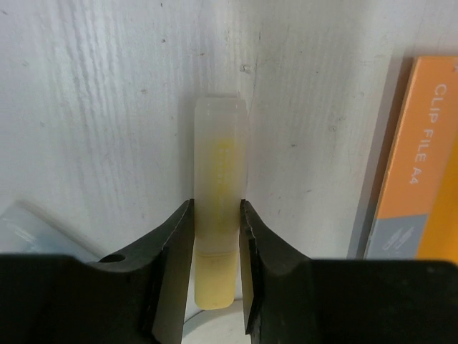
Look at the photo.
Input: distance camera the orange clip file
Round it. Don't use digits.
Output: fifteen centimetres
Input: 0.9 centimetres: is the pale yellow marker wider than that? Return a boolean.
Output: true
